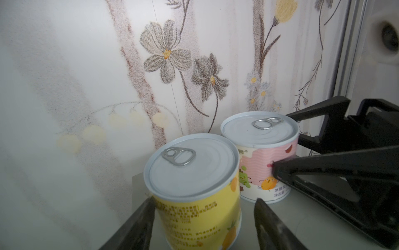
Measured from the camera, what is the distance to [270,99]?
42.3 centimetres

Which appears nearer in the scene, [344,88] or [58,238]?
[58,238]

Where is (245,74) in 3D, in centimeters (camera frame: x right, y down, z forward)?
(10.7, -11.8, 35.9)

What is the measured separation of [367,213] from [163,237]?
0.518ft

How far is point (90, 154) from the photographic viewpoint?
0.836 feet

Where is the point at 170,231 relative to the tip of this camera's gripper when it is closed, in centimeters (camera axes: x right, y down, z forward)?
(-2.3, 1.9, 0.3)

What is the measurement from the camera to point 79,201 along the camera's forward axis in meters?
0.266

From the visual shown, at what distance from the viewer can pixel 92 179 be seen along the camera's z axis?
0.267 m

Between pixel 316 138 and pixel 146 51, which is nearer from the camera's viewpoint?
pixel 316 138

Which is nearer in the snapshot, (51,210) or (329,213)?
(329,213)

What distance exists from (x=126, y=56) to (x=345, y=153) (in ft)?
0.987

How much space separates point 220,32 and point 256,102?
20.2 cm

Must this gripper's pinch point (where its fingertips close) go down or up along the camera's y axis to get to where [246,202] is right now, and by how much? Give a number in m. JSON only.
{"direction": "down", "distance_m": 0.023}

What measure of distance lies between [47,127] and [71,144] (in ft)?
0.126

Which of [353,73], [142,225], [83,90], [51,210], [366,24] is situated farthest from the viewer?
[353,73]

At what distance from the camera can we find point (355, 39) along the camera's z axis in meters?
0.449

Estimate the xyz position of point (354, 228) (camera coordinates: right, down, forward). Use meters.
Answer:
(0.114, 0.074, 0.106)

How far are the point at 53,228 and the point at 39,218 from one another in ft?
0.104

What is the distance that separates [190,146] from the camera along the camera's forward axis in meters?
0.130

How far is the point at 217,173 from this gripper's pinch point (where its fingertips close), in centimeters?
2.1

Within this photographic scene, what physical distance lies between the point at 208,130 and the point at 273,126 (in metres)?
0.223

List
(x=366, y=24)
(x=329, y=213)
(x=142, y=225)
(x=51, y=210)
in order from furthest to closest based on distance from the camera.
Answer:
(x=366, y=24) → (x=51, y=210) → (x=329, y=213) → (x=142, y=225)

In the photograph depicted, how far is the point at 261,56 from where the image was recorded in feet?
1.199

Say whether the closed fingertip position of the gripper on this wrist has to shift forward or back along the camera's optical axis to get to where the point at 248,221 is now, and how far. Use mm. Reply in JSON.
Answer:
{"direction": "forward", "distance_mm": 31}

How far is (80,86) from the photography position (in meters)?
0.224

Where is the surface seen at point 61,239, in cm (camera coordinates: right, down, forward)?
(-27.6, 20.9, 26.9)

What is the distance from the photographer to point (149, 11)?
23.7cm
